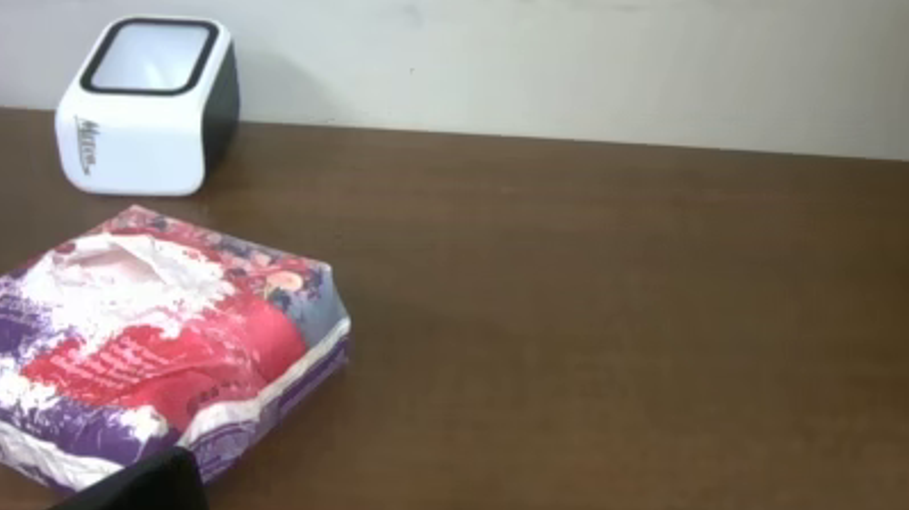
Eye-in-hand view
Query: How far must the end effector move forward until its tips are level with the small Kleenex pack (millimeters)?
Result: 162
Query: I'm aiming for the small Kleenex pack: left or right from here?
Result: left
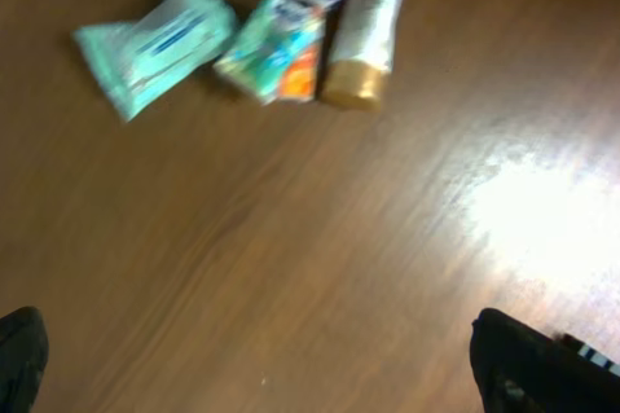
Query: How far must the end effector move forward until its tips are level with the green packet seen at (143, 55) (millimeters)?
Result: 270
Query: I'm aiming for the green packet seen at (143, 55): left or right from here?
Result: left
